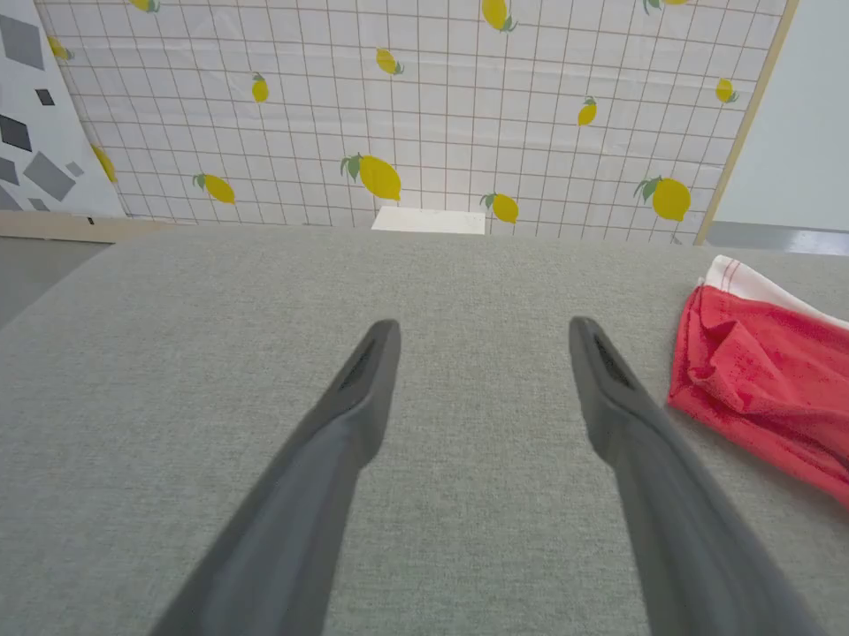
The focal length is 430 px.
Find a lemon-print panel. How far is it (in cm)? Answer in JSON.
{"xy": [436, 105], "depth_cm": 76.6}
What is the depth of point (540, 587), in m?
0.16
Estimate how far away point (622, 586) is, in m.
0.16
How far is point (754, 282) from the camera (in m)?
0.30
